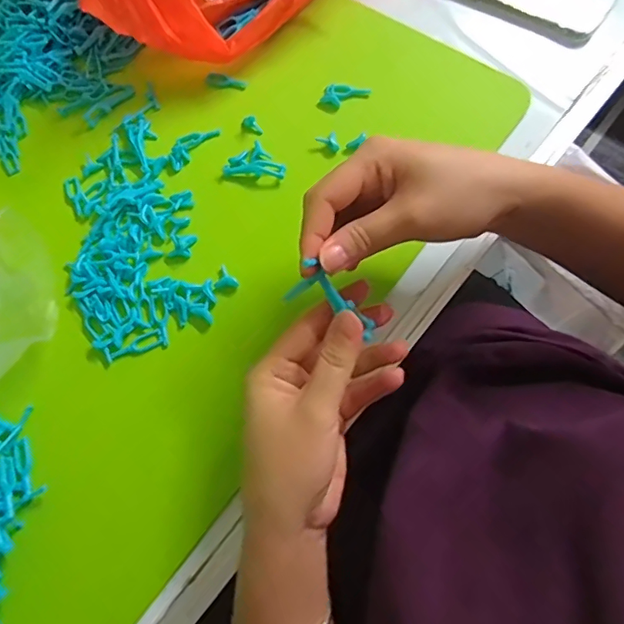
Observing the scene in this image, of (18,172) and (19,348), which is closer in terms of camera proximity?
(19,348)

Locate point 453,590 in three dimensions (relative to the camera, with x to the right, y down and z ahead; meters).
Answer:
(0.067, 0.131, 0.281)

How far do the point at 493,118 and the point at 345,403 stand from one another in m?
0.259

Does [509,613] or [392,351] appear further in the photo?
[392,351]

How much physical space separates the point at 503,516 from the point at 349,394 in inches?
3.95

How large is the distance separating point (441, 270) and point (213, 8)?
0.298 metres

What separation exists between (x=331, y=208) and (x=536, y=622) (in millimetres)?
207

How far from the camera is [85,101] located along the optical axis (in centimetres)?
42.3

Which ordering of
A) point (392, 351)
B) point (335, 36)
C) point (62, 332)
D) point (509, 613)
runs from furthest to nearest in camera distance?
point (335, 36) > point (62, 332) > point (392, 351) > point (509, 613)

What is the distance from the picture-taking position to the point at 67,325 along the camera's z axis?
0.381 m

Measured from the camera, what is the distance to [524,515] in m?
0.291

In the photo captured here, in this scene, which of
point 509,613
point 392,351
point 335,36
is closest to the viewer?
point 509,613

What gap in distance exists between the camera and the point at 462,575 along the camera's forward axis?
0.935 ft

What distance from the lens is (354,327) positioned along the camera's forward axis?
0.967 ft

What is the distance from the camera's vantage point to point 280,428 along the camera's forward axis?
11.42 inches

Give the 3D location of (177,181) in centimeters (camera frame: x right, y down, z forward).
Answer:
(-11.0, -10.8, 40.4)

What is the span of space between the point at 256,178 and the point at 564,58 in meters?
0.276

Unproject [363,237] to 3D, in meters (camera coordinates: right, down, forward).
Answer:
(0.028, -0.043, 0.287)

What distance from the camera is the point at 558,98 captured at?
40.7 centimetres

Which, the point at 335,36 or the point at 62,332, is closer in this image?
the point at 62,332

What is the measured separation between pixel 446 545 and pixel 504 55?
0.373 m

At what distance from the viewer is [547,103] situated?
0.407m

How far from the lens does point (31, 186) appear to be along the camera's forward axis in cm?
41.0
